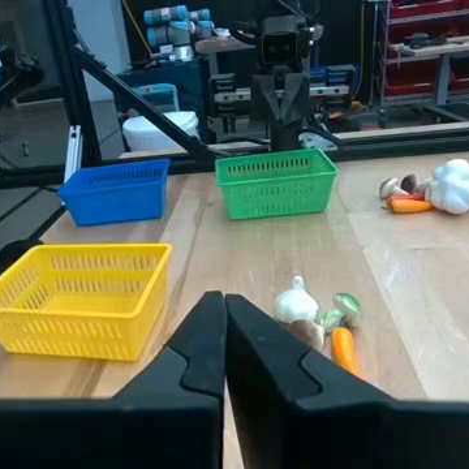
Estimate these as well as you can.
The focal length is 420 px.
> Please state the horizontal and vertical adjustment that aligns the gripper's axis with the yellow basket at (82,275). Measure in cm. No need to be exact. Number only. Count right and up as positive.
[-12, -13]
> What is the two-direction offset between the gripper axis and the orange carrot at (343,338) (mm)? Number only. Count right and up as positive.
[+108, -128]
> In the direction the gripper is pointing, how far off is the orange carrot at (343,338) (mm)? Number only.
175
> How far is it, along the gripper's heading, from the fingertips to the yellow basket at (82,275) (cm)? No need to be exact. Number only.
30
